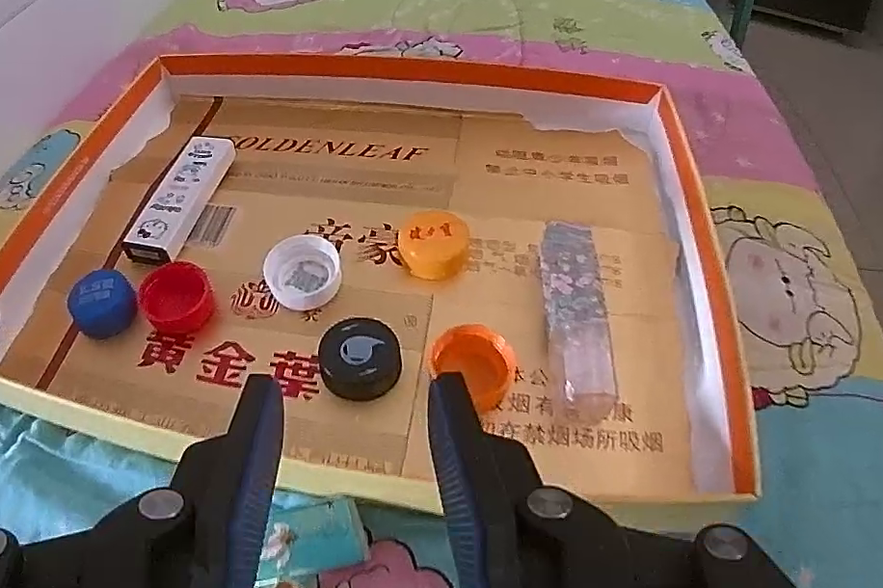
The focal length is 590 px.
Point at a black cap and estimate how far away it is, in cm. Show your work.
Pixel: (360, 358)
Edge pixels: (355, 318), (364, 402)
Span in pixels = √((364 - 355)² + (402 - 318)²) = 84 px
Physical span ≈ 3.1 cm
Depth = focal length × physical span / span in pixels = 590 × 3.1 / 84 = 21.8 cm
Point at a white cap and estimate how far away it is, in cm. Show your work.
Pixel: (302, 274)
Edge pixels: (263, 279), (342, 267)
Span in pixels = √((342 - 263)² + (279 - 267)²) = 80 px
Physical span ≈ 3.3 cm
Depth = focal length × physical span / span in pixels = 590 × 3.3 / 80 = 24.3 cm
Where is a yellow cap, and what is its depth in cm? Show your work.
Pixel: (435, 245)
Edge pixels: (396, 246), (469, 246)
Span in pixels = 469 - 396 = 73 px
Physical span ≈ 3.0 cm
Depth = focal length × physical span / span in pixels = 590 × 3.0 / 73 = 24.2 cm
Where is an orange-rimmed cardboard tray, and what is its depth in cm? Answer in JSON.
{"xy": [694, 203], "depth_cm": 23.1}
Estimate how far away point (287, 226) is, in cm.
27.1
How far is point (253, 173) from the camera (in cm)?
30.1
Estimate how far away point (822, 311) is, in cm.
21.3
